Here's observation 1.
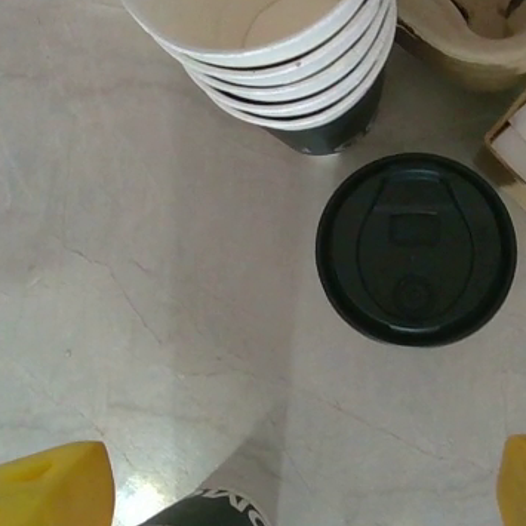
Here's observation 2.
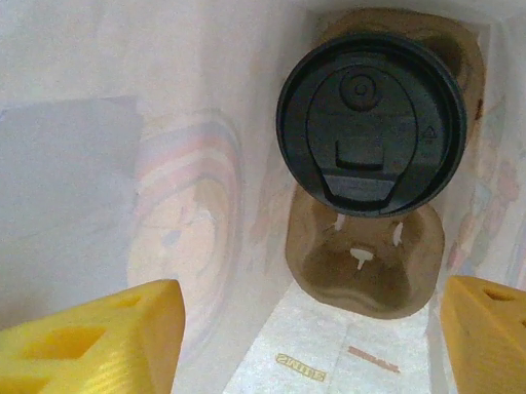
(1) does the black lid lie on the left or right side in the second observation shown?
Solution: Right
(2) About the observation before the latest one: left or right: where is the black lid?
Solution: Right
